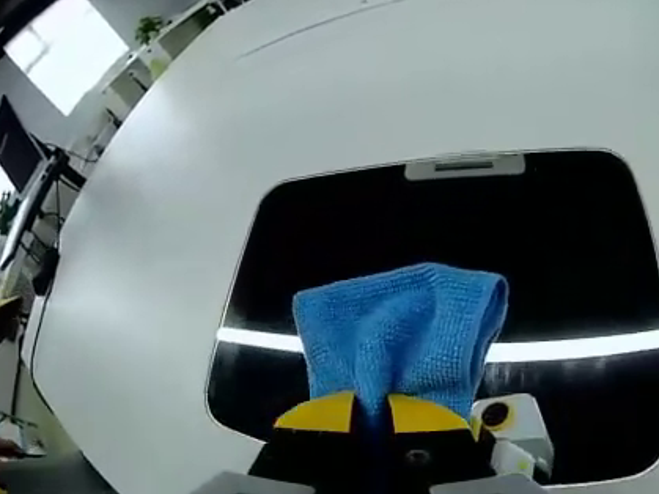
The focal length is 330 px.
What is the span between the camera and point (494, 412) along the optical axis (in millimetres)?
104

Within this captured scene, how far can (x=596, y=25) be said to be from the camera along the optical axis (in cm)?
17.8

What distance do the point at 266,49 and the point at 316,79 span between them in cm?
19.0

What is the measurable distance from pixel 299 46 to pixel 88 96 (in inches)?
217.04

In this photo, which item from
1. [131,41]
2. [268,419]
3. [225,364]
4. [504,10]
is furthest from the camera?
[131,41]

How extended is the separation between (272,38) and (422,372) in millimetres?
506

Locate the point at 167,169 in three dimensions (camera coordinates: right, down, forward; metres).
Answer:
(-0.194, -0.092, 0.354)

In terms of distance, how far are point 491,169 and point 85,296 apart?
433 millimetres

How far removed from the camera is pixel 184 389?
18.8 centimetres

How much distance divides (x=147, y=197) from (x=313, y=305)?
1.010 ft

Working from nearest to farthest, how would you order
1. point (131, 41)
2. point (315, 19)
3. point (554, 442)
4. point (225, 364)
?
point (554, 442)
point (225, 364)
point (315, 19)
point (131, 41)

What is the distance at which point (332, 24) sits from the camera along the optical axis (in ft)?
1.199

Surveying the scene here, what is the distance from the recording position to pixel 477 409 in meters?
0.107

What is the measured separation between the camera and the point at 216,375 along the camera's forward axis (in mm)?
179

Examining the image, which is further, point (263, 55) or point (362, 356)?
point (263, 55)

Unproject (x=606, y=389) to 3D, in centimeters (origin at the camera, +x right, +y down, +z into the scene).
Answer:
(10.9, 5.8, 8.9)

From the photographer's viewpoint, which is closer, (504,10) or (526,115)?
(526,115)

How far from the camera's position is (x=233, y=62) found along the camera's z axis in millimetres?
456

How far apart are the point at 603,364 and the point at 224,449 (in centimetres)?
19.4

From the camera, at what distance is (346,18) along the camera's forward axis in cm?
35.9

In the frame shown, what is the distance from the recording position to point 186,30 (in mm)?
3379

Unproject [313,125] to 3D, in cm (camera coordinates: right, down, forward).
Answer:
(-1.4, -9.8, 25.5)

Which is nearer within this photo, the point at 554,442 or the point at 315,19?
the point at 554,442
